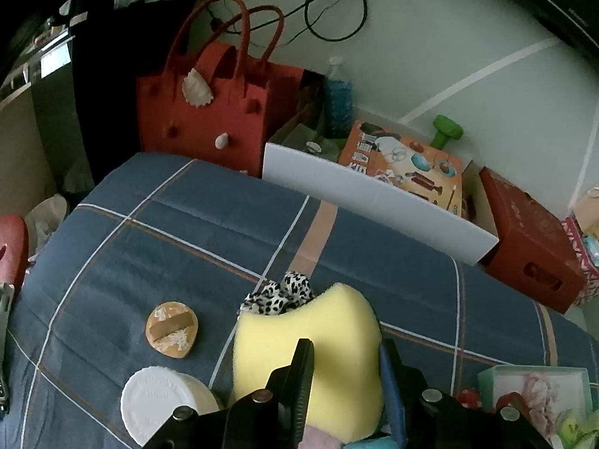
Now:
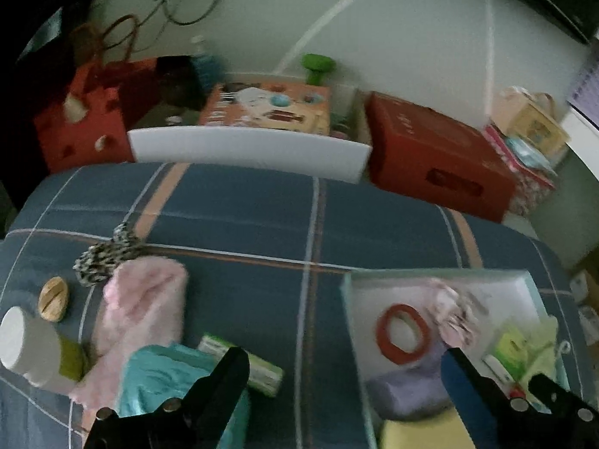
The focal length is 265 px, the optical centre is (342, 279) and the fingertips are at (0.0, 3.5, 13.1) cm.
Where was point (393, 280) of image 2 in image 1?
[510, 371]
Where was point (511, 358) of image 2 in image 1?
[567, 437]
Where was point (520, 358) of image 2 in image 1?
[572, 438]
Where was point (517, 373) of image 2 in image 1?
out of view
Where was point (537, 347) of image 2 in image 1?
[585, 432]
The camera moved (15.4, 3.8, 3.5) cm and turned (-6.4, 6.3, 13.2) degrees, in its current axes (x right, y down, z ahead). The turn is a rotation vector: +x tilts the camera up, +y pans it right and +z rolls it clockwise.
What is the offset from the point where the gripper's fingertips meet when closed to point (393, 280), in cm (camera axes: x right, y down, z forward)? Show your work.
In image 1: (510, 371)
Lens distortion: too large to triangulate
Estimated depth ≈ 27.8 cm
Right of the camera ≈ 5.5 cm
Down from the camera ≈ 0.2 cm
Offset = (right, down, depth) - fingertips = (5.5, 0.2, 27.8) - (0.0, 3.5, 13.1) = (5.5, -3.3, 14.7) cm
If I closed now, would that point be between the fingertips? no
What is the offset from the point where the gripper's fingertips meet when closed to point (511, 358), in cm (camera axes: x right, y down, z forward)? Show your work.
In image 1: (567, 437)
Lens distortion: too large to triangulate
Estimated depth ≈ 24.9 cm
Right of the camera ≈ 19.4 cm
Down from the camera ≈ 9.1 cm
Offset = (right, down, depth) - fingertips = (19.4, 9.1, 24.9) - (0.0, 3.5, 13.1) = (19.4, 5.6, 11.8) cm
If I closed now, would that point be between the fingertips? no
